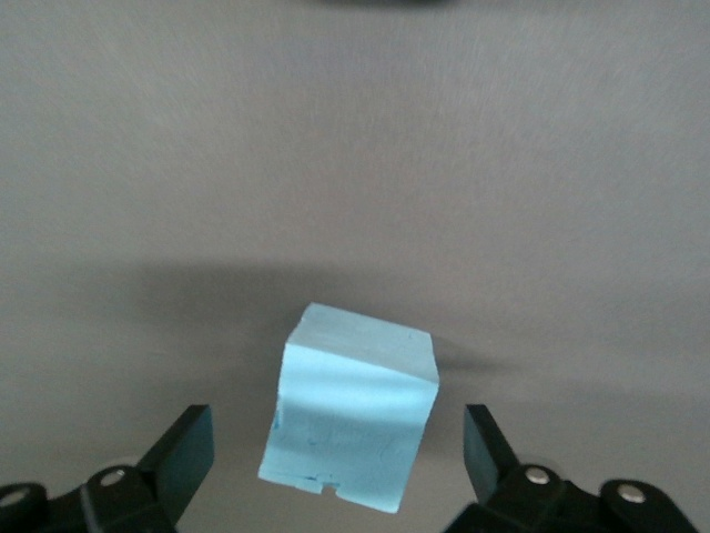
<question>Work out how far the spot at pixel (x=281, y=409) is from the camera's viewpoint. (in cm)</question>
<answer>It's about 16.1 cm away.</answer>
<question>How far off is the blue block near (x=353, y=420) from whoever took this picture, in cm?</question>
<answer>16.1 cm, roughly.</answer>
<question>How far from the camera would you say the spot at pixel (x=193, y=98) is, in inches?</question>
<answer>8.1 in or so.</answer>
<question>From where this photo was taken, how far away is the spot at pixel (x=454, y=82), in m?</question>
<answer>The spot at pixel (x=454, y=82) sits about 0.198 m away.</answer>
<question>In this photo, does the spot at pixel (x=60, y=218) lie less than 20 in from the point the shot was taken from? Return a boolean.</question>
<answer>True</answer>
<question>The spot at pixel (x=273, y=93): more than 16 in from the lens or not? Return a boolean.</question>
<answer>False</answer>
